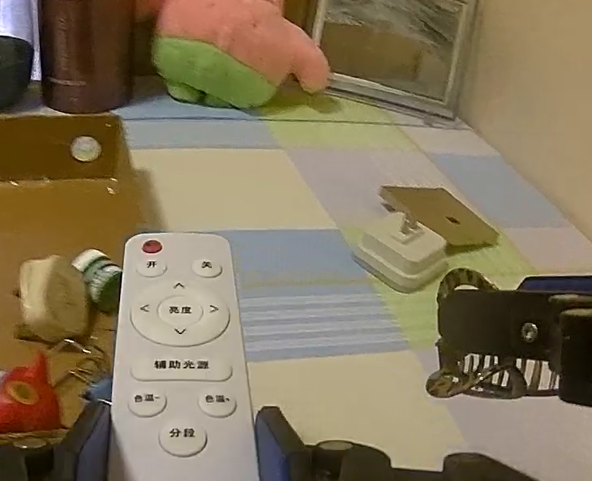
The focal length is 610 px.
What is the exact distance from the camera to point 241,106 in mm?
689

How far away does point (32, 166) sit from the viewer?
19.49 inches

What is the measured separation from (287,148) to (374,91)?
203mm

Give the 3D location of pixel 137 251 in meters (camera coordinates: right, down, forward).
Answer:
(-0.054, 0.003, 0.201)

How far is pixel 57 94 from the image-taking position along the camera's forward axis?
62.4 cm

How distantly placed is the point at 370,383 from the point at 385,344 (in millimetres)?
40

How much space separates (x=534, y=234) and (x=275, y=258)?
283mm

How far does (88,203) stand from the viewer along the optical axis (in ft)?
1.597

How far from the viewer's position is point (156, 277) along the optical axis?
0.190 meters

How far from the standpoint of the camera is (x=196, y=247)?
0.679 feet

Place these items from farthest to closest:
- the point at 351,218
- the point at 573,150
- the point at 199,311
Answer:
1. the point at 573,150
2. the point at 351,218
3. the point at 199,311

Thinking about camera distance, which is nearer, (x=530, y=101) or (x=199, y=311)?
(x=199, y=311)

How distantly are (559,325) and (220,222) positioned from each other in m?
0.401

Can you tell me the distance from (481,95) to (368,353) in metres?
0.488

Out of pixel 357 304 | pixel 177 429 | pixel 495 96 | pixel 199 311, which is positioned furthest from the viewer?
pixel 495 96

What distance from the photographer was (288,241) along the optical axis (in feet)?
1.629

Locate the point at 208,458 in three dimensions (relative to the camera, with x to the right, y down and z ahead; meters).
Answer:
(-0.020, 0.053, 0.139)

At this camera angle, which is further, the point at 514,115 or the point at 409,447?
the point at 514,115

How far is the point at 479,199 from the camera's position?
0.623 m

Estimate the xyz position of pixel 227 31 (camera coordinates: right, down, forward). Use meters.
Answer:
(-0.068, -0.224, 0.620)

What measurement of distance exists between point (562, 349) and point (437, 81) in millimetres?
686

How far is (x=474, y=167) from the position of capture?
26.86 inches
